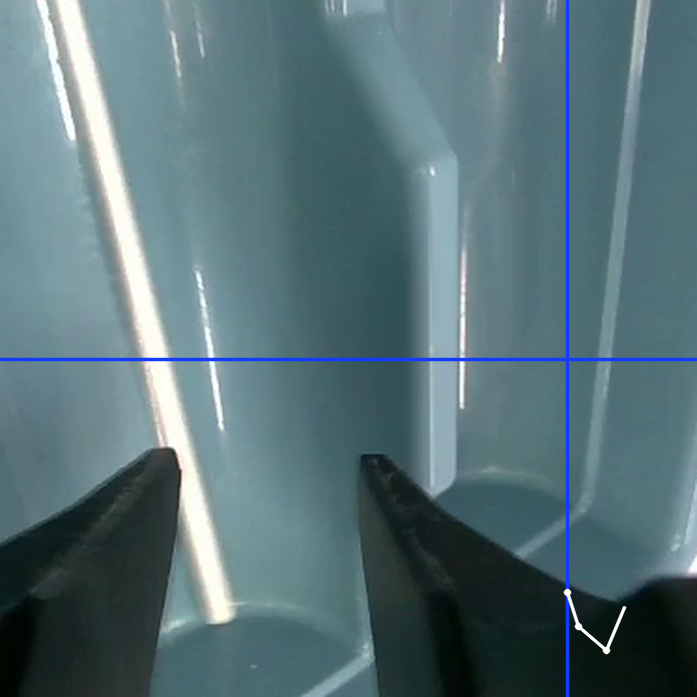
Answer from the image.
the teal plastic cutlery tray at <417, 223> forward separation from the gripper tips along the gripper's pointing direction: 0.052 m
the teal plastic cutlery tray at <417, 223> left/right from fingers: right by 0.033 m
